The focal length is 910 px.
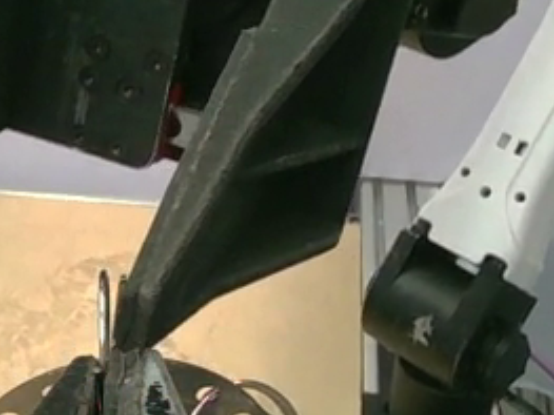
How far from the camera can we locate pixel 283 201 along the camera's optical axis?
18.3cm

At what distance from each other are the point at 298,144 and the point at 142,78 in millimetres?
47

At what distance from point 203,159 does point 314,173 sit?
0.158 feet

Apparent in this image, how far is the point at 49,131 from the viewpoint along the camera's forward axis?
8.40 inches

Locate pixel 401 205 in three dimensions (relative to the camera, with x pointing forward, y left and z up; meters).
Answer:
(0.826, -0.107, 0.002)

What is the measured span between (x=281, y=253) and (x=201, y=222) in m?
0.041

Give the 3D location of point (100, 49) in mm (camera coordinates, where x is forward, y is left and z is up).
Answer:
(206, 41, 36)

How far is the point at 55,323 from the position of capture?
26.66 inches

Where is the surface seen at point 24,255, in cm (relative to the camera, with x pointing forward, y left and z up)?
(74.1, 21.4, -4.1)

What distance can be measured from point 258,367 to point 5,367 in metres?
0.182

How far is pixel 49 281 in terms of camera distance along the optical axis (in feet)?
2.357

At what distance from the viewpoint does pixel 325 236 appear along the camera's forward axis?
0.193 m

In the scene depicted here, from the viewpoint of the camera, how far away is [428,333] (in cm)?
50.5

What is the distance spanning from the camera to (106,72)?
207mm

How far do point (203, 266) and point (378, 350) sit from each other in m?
0.535

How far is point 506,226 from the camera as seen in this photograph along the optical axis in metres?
0.498

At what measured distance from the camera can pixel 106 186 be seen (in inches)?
33.60

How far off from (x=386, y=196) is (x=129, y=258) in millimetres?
241
